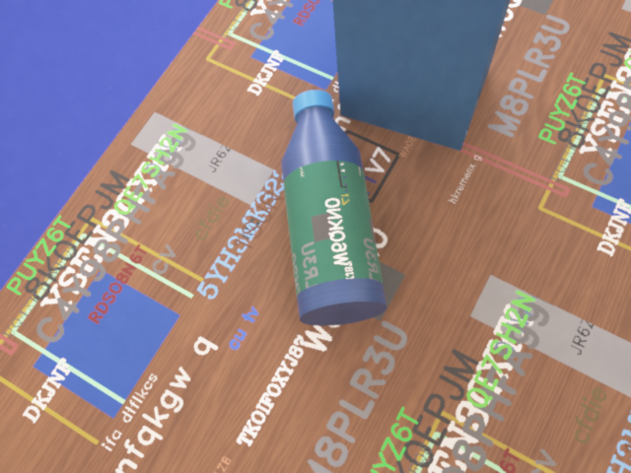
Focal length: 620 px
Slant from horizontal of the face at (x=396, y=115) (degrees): 90
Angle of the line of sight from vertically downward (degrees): 21
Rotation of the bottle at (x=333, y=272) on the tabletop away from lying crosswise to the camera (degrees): 83
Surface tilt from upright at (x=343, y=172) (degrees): 61
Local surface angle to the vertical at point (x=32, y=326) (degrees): 90
